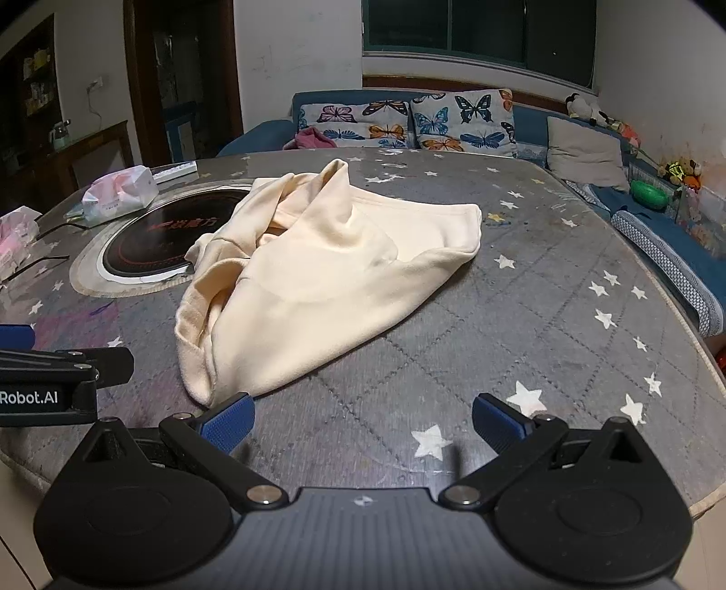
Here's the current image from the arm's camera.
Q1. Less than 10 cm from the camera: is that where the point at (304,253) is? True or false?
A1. false

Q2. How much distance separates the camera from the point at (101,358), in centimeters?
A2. ~11.5 cm

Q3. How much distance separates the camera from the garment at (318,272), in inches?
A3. ~9.3 in

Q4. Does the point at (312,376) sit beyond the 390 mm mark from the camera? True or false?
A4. false

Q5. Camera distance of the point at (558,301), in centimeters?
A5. ~25.6 cm

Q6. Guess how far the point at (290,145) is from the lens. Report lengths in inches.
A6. ~59.0 in

